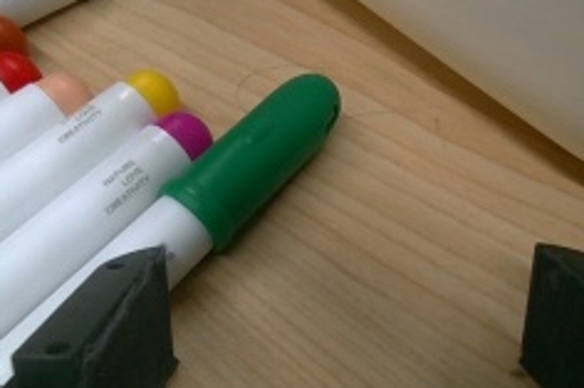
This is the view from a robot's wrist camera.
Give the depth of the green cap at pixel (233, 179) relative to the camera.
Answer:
Approximately 10.9 cm
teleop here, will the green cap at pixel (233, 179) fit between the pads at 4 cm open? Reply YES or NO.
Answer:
YES
